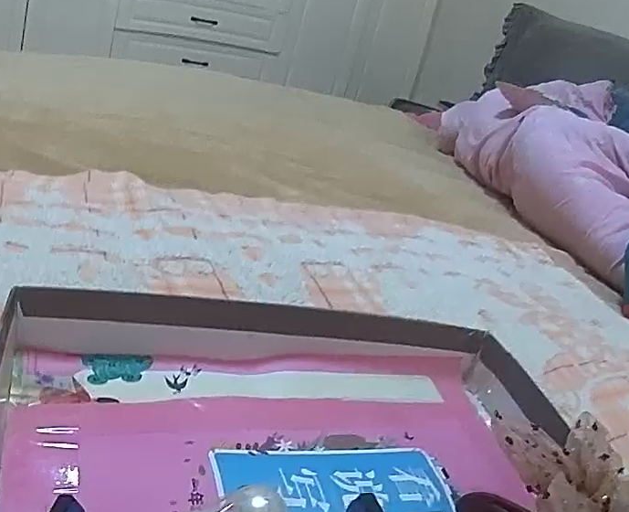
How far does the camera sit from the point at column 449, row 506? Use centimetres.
It's 26 cm away.
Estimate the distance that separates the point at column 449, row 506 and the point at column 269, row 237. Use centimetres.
About 28 cm, straight-line.
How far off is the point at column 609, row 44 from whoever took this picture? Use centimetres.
I'd estimate 173 cm.
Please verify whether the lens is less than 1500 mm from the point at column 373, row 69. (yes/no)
No
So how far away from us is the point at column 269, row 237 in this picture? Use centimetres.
It's roughly 47 cm from the lens.
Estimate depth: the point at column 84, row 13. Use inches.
The point at column 84, row 13 sits about 86 in away.
